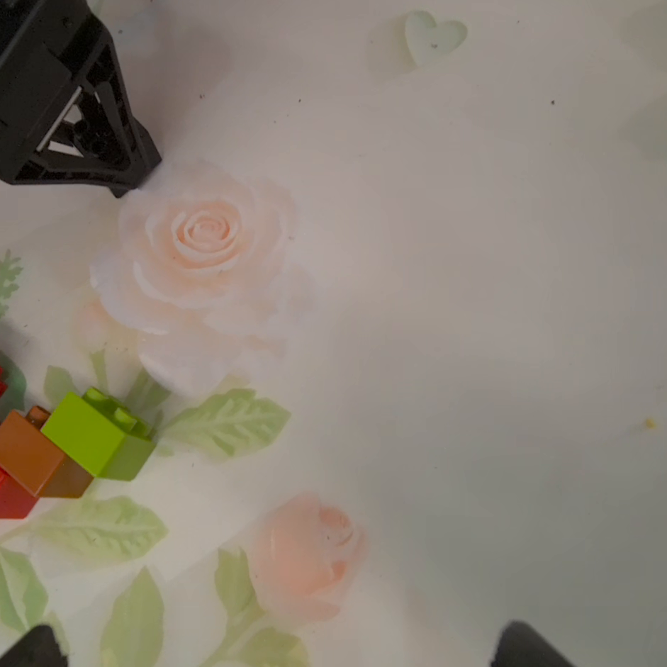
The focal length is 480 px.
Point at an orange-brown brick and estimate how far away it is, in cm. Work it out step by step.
Position in the image: (18, 446)
Endpoints: (3, 421), (83, 493)
Size in pixels = √((83 − 3)² + (493 − 421)²) = 108 px
Physical size ≈ 4.4 cm
Distance = focal length × physical size ÷ size in pixels = 480 × 4.4 ÷ 108 = 19.6 cm
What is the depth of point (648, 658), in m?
0.175
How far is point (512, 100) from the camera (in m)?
0.242
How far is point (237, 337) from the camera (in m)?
0.228
